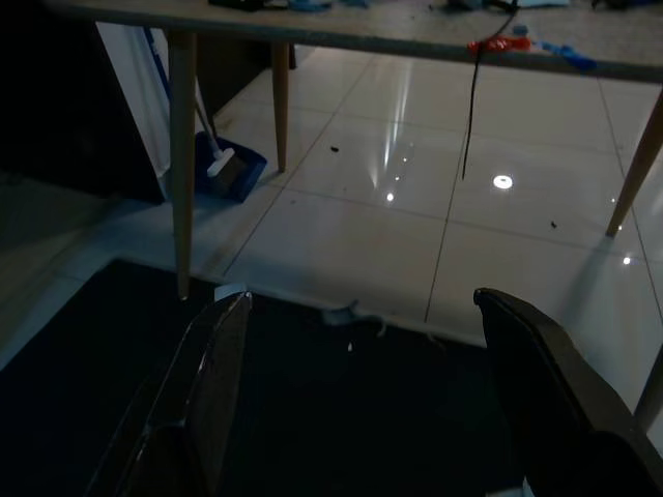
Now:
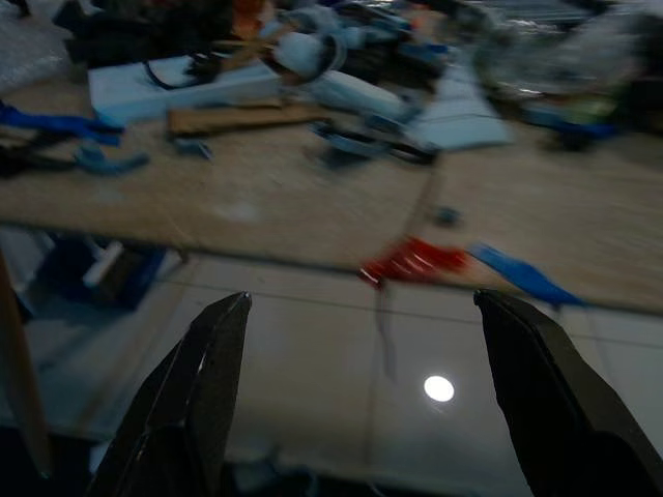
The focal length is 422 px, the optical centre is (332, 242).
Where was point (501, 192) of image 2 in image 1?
[557, 21]
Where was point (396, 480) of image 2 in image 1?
[449, 335]
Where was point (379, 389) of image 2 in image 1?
[440, 273]
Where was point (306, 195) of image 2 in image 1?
[432, 22]
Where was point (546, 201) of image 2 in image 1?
[586, 25]
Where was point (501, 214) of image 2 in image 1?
[555, 30]
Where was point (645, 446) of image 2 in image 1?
on the gripper
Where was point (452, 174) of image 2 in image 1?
[525, 15]
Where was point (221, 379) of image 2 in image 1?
on the gripper
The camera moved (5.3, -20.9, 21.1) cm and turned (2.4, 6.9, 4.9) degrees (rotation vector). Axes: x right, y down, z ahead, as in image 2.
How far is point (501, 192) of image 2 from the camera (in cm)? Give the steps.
Match in image 1: (557, 21)
Lens distortion: small
Corrected for the turn = (557, 21) rotated by (-2.4, -6.9, -4.9) degrees = (474, 39)
Shift in y = 39 − 192 = -153 px
Pixels from centre = 39 − 242 = -203 px
Depth = (focal length × move down − pixels from centre × move ahead) ÷ shift = (422 × (-20.9) − (-203) × 21.1) ÷ (-153) = (-8819.8 − (-4283.3)) ÷ (-153) = -4536.5 ÷ (-153) = 29.7 cm
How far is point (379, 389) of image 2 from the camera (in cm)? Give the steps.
Match in image 1: (440, 273)
Lens distortion: small
Corrected for the turn = (440, 273) rotated by (-2.4, -6.9, -4.9) degrees = (390, 283)
Shift in y = 283 − 389 = -106 px
Pixels from centre = 283 − 242 = 41 px
Depth = (focal length × move down − pixels from centre × move ahead) ÷ shift = (422 × (-20.9) − 41 × 21.1) ÷ (-106) = (-8819.8 − 865.1) ÷ (-106) = -9684.9 ÷ (-106) = 91.4 cm
